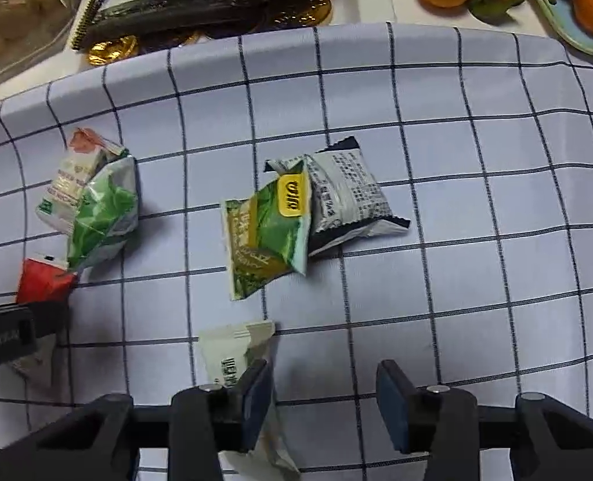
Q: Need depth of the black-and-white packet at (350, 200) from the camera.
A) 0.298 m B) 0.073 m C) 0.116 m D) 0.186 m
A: D
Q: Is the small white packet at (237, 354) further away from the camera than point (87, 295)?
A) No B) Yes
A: A
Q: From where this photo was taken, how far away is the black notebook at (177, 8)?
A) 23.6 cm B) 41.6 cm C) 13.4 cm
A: A
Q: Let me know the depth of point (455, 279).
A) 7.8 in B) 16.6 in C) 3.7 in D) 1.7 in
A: A
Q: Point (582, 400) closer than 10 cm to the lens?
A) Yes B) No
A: B
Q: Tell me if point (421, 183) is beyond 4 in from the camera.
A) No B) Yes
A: B
